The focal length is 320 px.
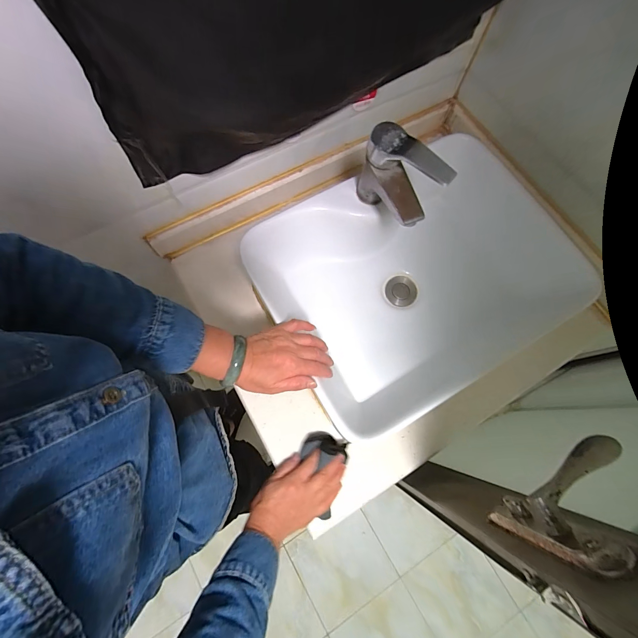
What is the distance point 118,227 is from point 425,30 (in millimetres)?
573

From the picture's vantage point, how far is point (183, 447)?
1.278 feet

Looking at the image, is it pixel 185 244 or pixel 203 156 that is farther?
pixel 185 244

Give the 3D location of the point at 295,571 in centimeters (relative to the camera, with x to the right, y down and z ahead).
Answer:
(-8.1, 86.8, 109.8)

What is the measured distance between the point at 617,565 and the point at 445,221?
565mm

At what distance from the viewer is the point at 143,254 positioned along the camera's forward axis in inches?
22.84

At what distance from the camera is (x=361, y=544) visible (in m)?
1.144

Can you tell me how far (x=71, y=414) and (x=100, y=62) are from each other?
1.104 feet

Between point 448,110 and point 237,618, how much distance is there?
949mm

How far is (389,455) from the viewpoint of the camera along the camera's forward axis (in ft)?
1.757

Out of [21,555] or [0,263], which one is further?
[0,263]

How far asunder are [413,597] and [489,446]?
784 mm

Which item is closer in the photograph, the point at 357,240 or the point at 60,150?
the point at 60,150

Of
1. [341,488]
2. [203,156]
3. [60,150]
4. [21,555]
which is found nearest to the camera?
[21,555]

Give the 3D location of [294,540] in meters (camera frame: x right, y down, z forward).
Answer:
(-0.085, 0.782, 1.124)

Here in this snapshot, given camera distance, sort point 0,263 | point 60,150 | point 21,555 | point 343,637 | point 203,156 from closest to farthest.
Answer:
point 21,555, point 0,263, point 60,150, point 203,156, point 343,637

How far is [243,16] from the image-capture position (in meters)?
0.353

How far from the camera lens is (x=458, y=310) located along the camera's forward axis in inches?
24.85

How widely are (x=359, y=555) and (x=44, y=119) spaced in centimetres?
139.1

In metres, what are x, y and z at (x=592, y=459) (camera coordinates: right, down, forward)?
(0.246, 0.126, 0.288)

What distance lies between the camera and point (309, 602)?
107.4cm

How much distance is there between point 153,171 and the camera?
46.5 centimetres

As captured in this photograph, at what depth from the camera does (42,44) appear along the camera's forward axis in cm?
29.0
